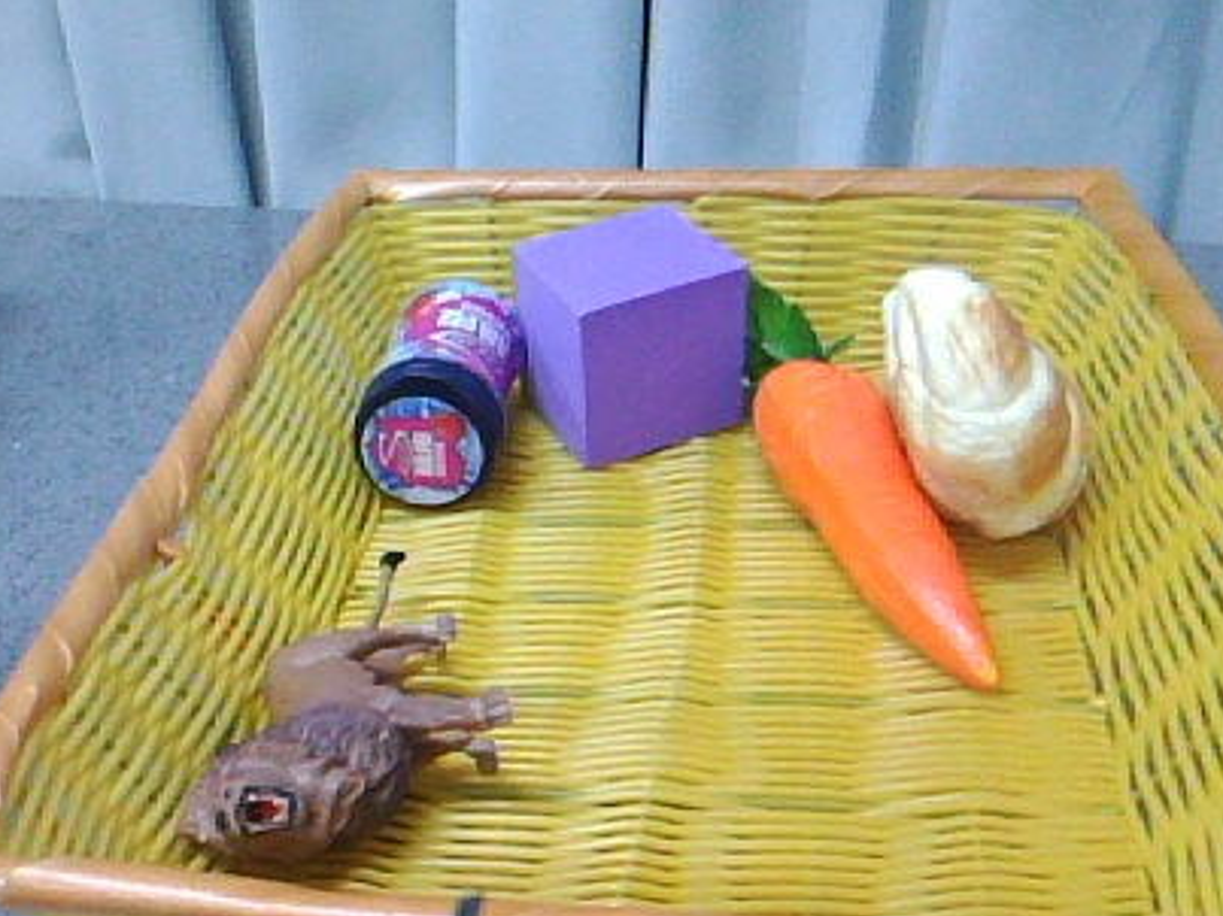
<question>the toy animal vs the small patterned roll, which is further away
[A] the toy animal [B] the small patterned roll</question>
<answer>B</answer>
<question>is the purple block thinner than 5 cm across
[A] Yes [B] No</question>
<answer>B</answer>
